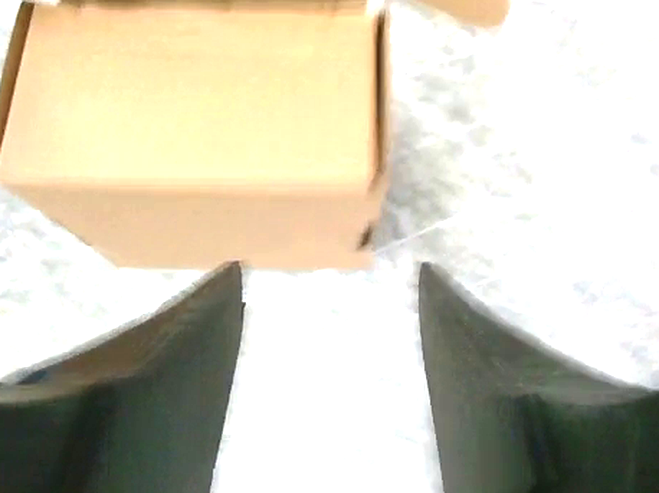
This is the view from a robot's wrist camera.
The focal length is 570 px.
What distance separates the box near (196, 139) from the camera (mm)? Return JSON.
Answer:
{"estimate_mm": 159}
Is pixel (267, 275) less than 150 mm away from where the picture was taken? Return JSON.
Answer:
{"estimate": false}
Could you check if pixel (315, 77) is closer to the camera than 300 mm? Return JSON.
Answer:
{"estimate": true}
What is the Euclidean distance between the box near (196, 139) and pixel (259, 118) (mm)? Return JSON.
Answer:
{"estimate_mm": 19}
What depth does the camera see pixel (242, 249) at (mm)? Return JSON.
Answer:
{"estimate_mm": 219}
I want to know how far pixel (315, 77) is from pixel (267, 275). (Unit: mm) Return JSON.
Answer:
{"estimate_mm": 146}
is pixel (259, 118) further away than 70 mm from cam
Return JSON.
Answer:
{"estimate": true}
